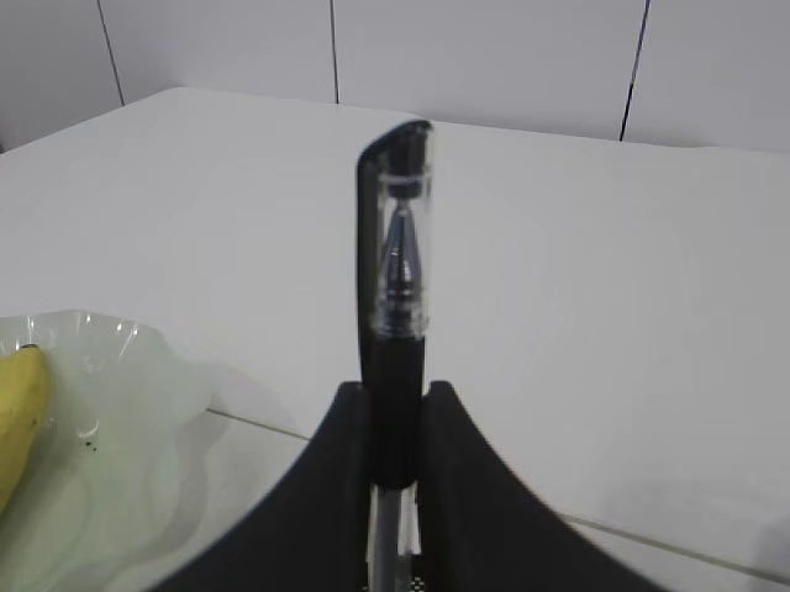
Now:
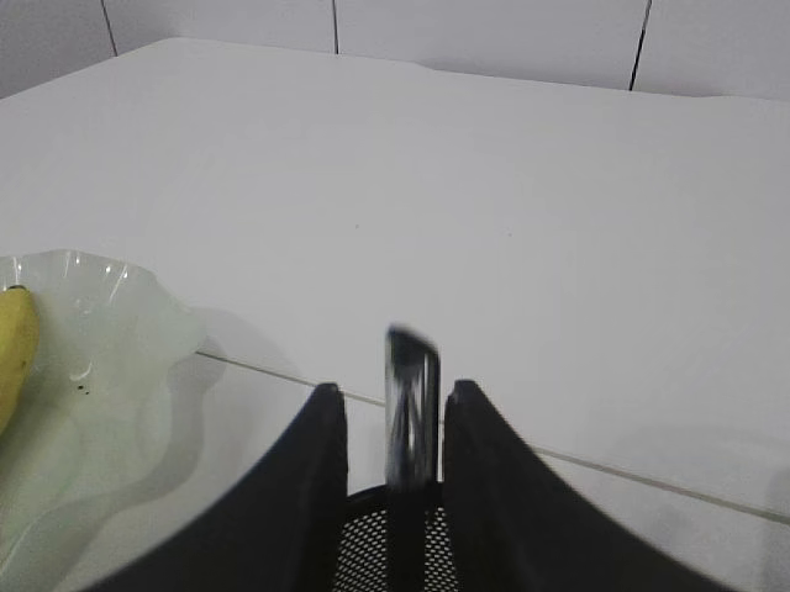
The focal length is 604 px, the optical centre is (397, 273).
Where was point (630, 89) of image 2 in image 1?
[620, 139]
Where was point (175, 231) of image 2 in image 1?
[181, 283]
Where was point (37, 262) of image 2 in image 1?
[49, 320]
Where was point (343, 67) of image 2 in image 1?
[343, 117]
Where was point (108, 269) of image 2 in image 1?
[118, 327]
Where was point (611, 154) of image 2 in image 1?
[603, 205]
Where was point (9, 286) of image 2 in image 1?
[22, 345]
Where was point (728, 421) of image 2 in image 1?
[718, 477]
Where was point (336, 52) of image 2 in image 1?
[336, 101]
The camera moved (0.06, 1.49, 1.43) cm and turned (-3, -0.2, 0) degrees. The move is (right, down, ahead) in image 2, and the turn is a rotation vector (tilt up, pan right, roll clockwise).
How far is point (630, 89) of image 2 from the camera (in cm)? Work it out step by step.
Match in image 1: (620, 139)
Lens distortion: small
Without the rotation = (620, 139) rotated by (3, 0.2, 0) degrees = (625, 105)
Parallax in y = 105 - 89 = 16 px
Pixels from centre = 105 - 273 = -168 px
Depth = (focal length * move down - pixels from centre * move ahead) / parallax = (604 * 1.49 - (-168) * 1.43) / 16 = (899.96 - (-240.24)) / 16 = 1140.2 / 16 = 71.3 cm
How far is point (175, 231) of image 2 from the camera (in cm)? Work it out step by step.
Match in image 1: (181, 283)
Lens distortion: small
Without the rotation = (181, 283) rotated by (3, 0.2, 0) degrees = (183, 251)
Parallax in y = 251 - 231 = 20 px
Pixels from centre = 251 - 273 = -22 px
Depth = (focal length * move down - pixels from centre * move ahead) / parallax = (604 * 1.49 - (-22) * 1.43) / 20 = (899.96 - (-31.46)) / 20 = 931.42 / 20 = 46.6 cm
